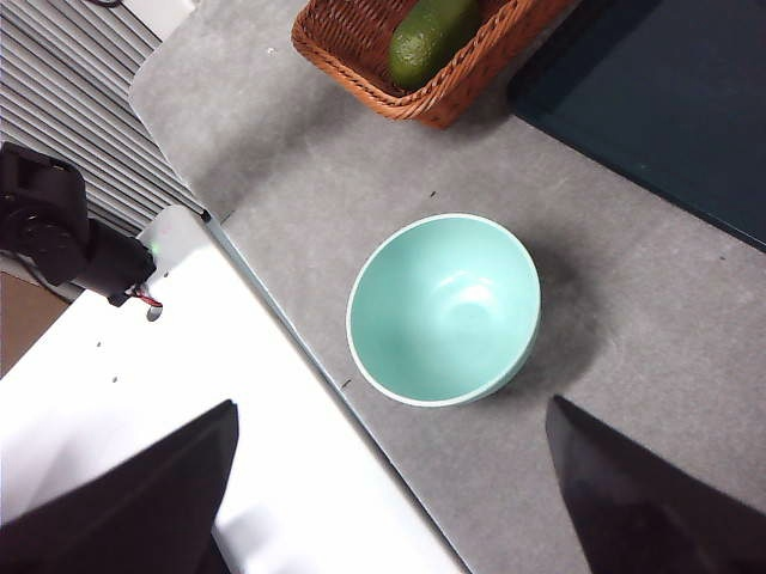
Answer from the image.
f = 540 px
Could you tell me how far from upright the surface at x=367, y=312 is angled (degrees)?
roughly 19°
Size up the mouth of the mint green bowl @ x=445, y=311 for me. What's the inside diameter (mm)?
roughly 113 mm
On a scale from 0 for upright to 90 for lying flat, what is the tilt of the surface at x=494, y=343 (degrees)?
roughly 82°
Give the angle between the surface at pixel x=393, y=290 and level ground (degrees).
roughly 69°
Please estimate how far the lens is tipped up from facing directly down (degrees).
roughly 36°
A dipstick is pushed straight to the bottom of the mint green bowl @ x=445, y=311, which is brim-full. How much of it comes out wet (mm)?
roughly 53 mm
